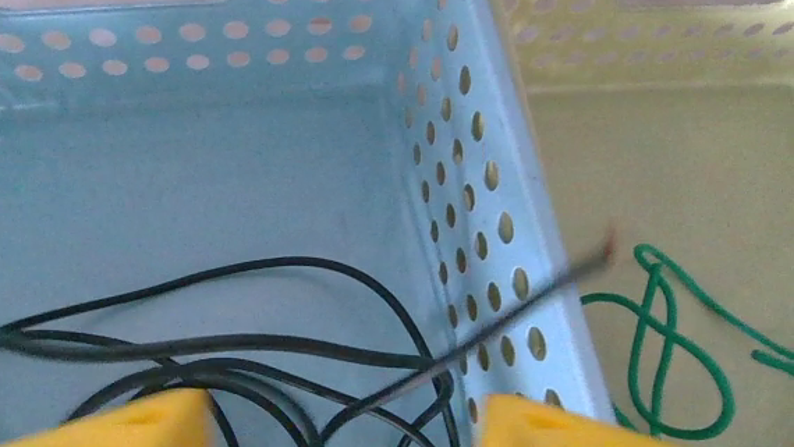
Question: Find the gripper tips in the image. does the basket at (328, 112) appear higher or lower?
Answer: In the image, the basket at (328, 112) appears higher than the gripper tips.

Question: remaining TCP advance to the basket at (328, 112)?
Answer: About 15 centimeters along the axis.

